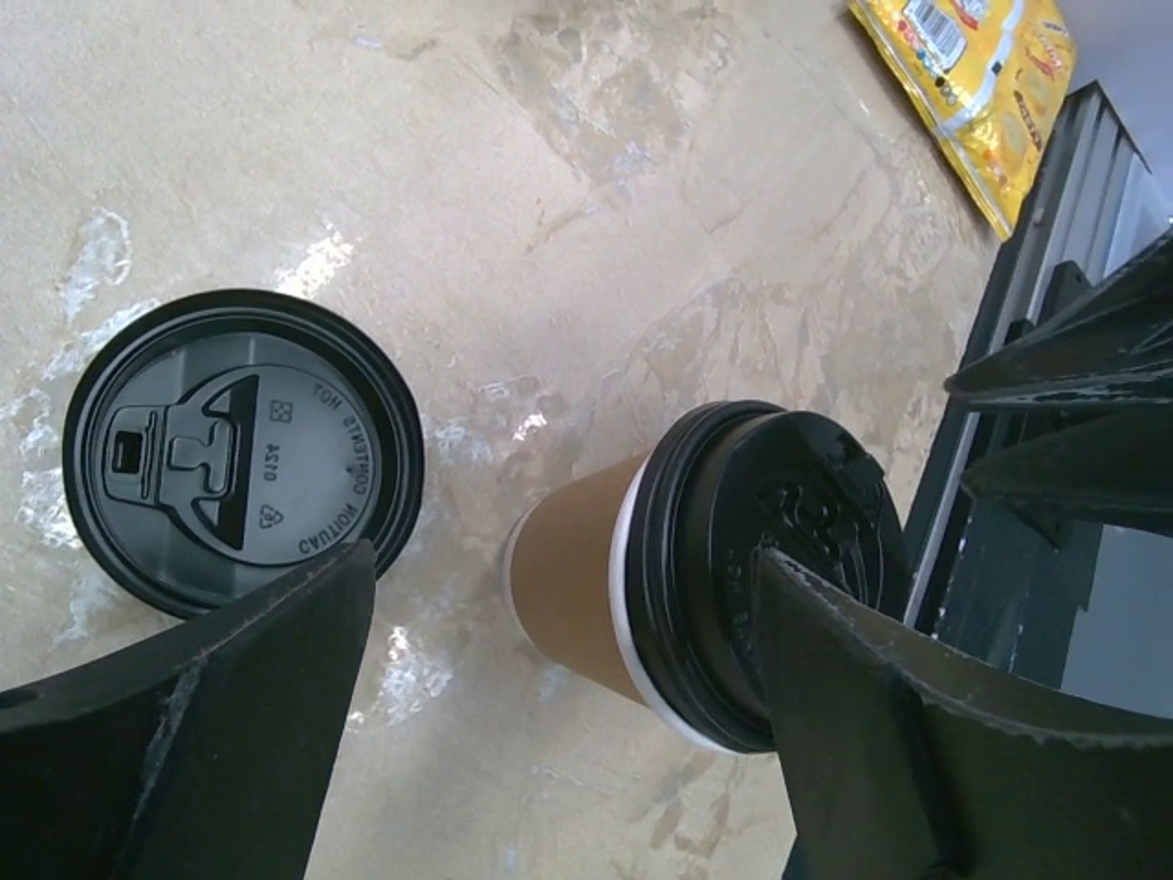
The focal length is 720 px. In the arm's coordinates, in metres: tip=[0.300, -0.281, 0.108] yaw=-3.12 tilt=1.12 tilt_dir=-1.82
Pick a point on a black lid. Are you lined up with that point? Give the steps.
Black lid: pixel (246, 439)
Spot straight below the gripper: (421, 574)
Error right in the image ≈ -0.055 m
Error up in the image ≈ 0.036 m
Image right, in the arm's axes = (cos(yaw), sin(yaw)) = (cos(-3.12), sin(-3.12)) = (-1.000, -0.022)
Image up, in the arm's axes = (-sin(yaw), cos(yaw)) = (0.022, -1.000)
Move = error right × image right + error up × image up = -0.055 × (-1.000, -0.022) + 0.036 × (0.022, -1.000) = (0.056, -0.035) m
Goal = tip + move = (0.300, -0.281) + (0.056, -0.035) = (0.356, -0.316) m
Length of the move = √(0.056² + (-0.035)²) = 0.066 m
Lined up (within 0.02 m)? 0.066 ≥ 0.02, so no
